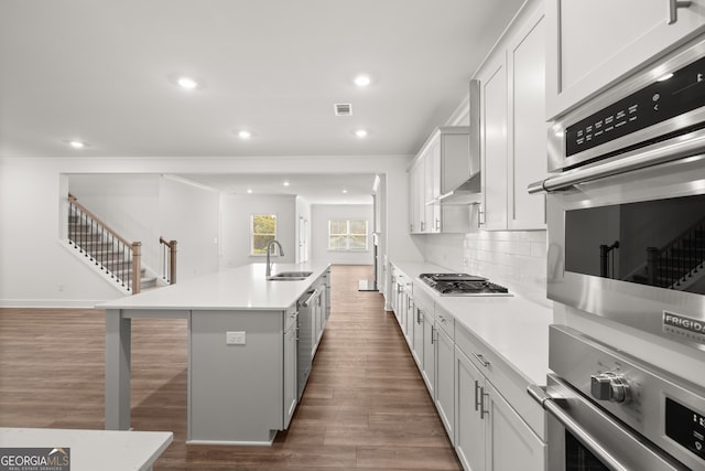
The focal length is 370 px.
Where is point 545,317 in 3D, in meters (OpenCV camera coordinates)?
(1.07, 0.45, 2.03)

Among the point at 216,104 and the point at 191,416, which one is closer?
the point at 191,416

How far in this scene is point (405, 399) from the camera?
2.95m

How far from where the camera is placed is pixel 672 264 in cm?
61

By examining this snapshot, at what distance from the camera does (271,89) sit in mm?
3455

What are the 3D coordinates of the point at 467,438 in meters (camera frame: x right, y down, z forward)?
(0.58, 1.02, 1.85)

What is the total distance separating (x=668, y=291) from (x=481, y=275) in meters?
3.04

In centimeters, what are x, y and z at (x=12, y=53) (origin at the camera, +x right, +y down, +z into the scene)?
(-263, -141, 284)

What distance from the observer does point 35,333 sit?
489 centimetres

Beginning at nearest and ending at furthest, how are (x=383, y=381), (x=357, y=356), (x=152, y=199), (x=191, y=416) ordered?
(x=191, y=416), (x=383, y=381), (x=357, y=356), (x=152, y=199)

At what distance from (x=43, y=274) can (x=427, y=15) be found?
7.64 m

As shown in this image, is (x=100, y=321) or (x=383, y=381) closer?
(x=383, y=381)

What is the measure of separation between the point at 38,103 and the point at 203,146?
199 cm

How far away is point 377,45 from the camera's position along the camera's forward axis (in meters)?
2.66

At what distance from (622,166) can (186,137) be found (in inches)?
212

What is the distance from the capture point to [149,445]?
2.56 ft

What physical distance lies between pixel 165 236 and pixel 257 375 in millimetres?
7135

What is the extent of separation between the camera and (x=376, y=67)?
9.84 ft

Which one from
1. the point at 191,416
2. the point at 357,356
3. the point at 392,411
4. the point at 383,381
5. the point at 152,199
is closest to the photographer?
the point at 191,416

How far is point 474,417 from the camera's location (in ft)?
5.70

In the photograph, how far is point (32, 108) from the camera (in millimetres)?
4047

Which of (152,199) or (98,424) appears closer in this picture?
(98,424)

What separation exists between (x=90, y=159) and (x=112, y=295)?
242 cm
